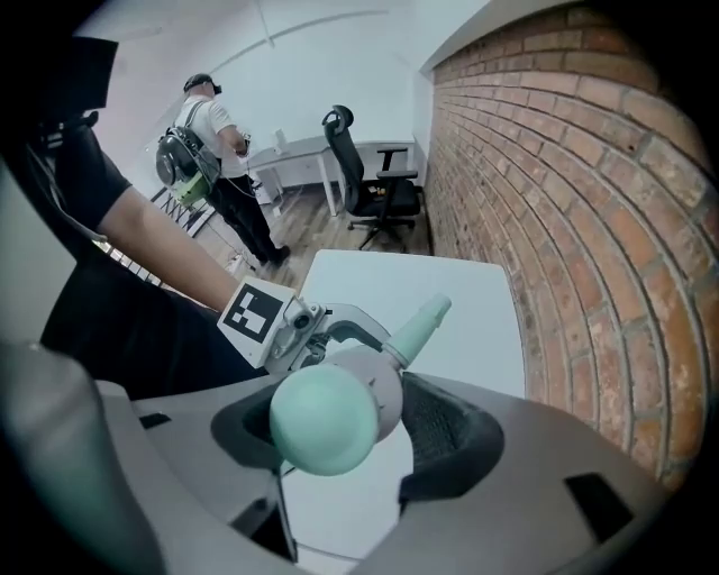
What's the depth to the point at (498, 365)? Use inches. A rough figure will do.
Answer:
That's 12 inches.
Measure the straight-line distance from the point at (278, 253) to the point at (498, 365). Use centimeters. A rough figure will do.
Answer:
177 centimeters or so.
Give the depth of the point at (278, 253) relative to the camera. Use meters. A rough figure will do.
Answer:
Roughly 1.58 meters.
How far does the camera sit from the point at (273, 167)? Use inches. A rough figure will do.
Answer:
It's roughly 81 inches from the lens.
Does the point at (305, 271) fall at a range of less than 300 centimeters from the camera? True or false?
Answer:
True
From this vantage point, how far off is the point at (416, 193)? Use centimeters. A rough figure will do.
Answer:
118 centimeters from the camera.
